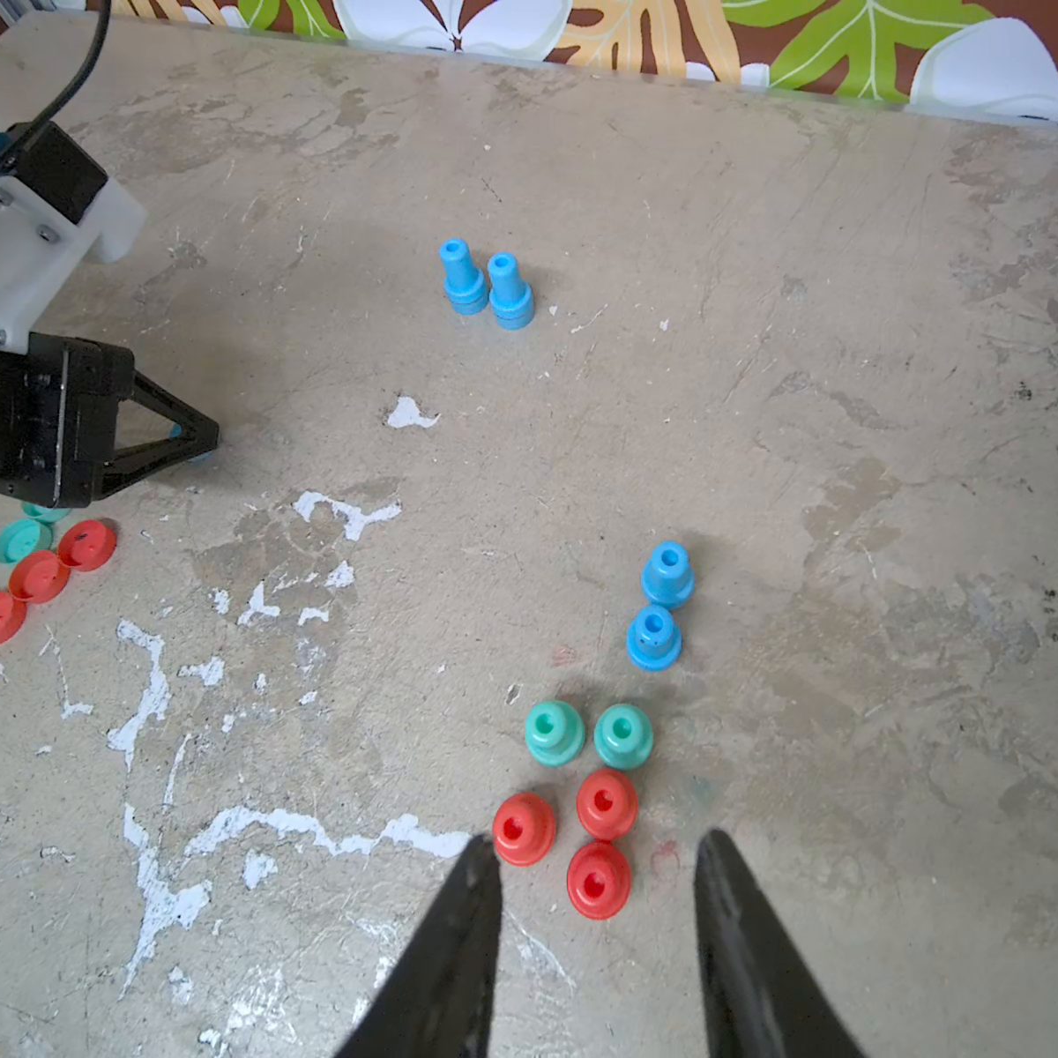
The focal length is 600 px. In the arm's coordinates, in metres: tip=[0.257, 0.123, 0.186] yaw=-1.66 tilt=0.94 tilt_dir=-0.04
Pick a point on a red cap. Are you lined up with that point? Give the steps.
Red cap: pixel (605, 795)
Spot straight below the gripper: (621, 861)
Offset right in the image ≈ -0.006 m
Offset up in the image ≈ 0.022 m
Image right, in the arm's axes = (cos(yaw), sin(yaw)) = (cos(-1.66), sin(-1.66)) = (-0.089, -0.996)
Image up, in the arm's axes = (-sin(yaw), cos(yaw)) = (0.996, -0.089)
Move = offset right × image right + offset up × image up = -0.006 × (-0.089, -0.996) + 0.022 × (0.996, -0.089) = (0.022, 0.004) m
Goal = tip + move = (0.257, 0.123) + (0.022, 0.004) = (0.279, 0.127) m
Length of the move = √(0.022² + 0.004²) = 0.022 m
Lined up (within 0.02 m)? 0.022 ≥ 0.02, so no
